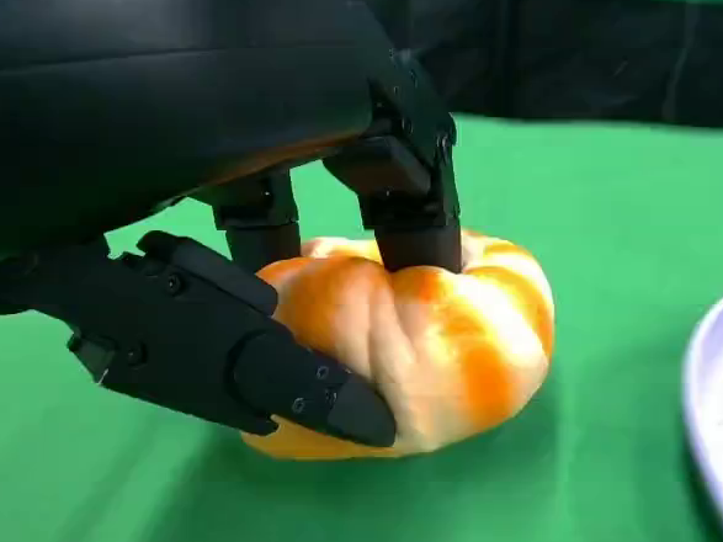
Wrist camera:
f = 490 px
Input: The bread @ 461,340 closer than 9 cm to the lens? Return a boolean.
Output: false
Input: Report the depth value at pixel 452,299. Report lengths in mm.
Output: About 132 mm.
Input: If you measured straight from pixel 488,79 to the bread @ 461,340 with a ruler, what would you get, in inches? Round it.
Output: I get 24 in.
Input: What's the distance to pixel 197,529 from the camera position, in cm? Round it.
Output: Approximately 15 cm.
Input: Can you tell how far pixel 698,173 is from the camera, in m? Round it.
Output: Roughly 0.31 m.
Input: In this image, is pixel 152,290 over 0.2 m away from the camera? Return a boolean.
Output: false
